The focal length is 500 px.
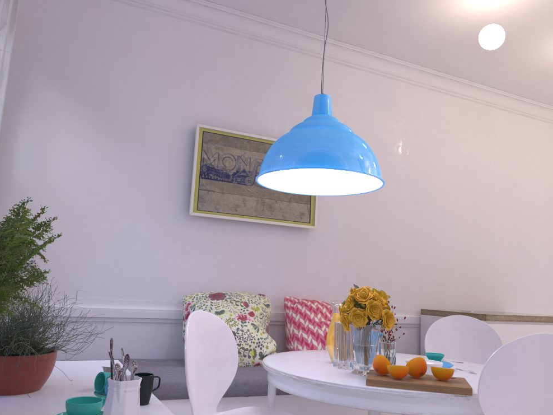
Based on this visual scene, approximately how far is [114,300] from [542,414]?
7.73ft

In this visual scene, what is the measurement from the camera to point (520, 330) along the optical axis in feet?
11.8

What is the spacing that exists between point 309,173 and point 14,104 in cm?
185

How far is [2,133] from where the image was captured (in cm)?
291

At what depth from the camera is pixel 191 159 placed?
340cm

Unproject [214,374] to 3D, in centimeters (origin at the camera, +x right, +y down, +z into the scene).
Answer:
(-25, 68, 201)

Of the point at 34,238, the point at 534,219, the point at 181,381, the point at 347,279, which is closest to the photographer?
the point at 181,381

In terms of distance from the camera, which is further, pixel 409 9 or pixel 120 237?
pixel 409 9

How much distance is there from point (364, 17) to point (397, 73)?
82 cm

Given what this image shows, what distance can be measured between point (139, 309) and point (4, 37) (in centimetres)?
169

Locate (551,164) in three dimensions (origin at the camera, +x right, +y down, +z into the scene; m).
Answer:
(2.81, -0.43, 5.08)

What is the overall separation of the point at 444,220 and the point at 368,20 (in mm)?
1824

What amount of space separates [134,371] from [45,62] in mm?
2622

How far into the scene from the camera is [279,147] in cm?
206

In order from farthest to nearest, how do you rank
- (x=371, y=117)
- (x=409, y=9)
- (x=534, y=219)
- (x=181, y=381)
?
(x=534, y=219)
(x=371, y=117)
(x=409, y=9)
(x=181, y=381)

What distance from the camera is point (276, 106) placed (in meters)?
3.75

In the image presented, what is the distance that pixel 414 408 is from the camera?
5.46 ft

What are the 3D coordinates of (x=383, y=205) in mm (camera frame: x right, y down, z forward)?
(879, -14, 4074)

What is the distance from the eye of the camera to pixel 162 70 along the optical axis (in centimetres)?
338

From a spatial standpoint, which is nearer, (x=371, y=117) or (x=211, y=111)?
(x=211, y=111)

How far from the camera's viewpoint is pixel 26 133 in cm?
296

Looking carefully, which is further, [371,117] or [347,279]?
[371,117]

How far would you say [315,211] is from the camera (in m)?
3.70
